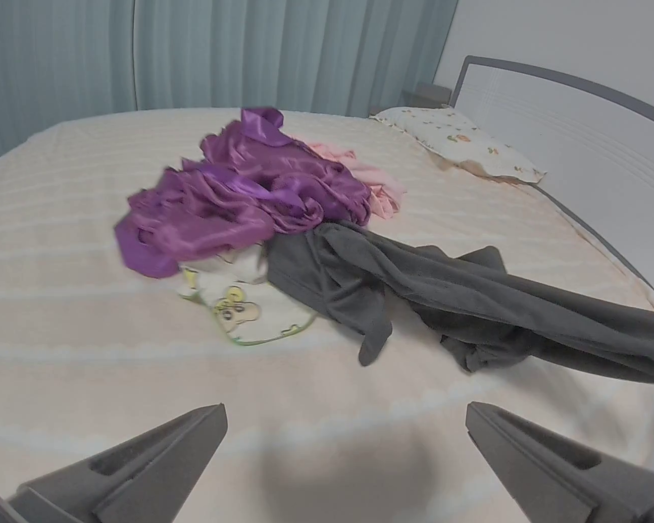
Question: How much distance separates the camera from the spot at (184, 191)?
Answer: 24.4 cm

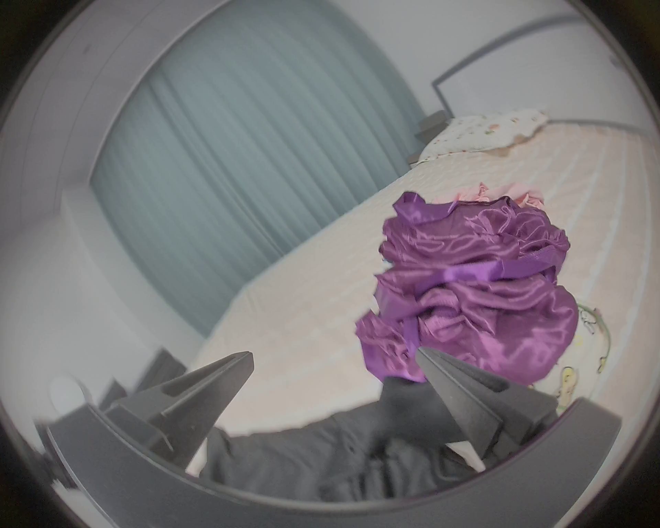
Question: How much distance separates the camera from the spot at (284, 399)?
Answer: 25.3 cm

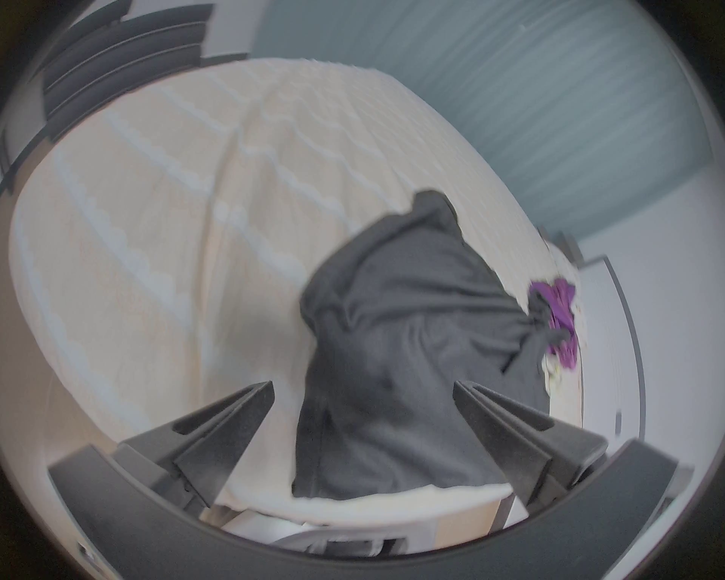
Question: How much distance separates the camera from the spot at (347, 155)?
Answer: 21.5 cm

